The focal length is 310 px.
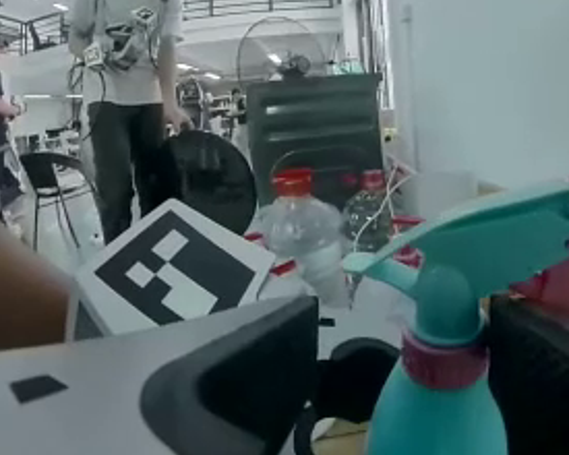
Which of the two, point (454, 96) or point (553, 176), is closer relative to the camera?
point (553, 176)

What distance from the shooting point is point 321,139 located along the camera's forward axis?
1095mm

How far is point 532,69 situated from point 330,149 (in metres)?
0.736

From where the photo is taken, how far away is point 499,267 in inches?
3.63

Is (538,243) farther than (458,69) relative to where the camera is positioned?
No

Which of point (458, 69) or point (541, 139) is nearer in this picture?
point (541, 139)

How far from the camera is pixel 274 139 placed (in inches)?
44.09

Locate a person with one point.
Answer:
(143,77)

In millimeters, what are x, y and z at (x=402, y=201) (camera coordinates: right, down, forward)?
(356, -70, 922)

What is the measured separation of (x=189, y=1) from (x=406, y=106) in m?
5.705

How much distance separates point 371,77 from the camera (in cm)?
99.3

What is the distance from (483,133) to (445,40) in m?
0.432

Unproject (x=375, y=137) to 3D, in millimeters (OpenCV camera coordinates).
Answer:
(316, -318, 1062)

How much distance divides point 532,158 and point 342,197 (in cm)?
67.7

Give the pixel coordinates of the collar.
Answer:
[447,365]

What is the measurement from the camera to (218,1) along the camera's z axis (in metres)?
5.139

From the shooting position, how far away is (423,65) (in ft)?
3.934

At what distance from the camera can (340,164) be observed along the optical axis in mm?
1109

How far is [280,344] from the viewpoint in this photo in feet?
0.321
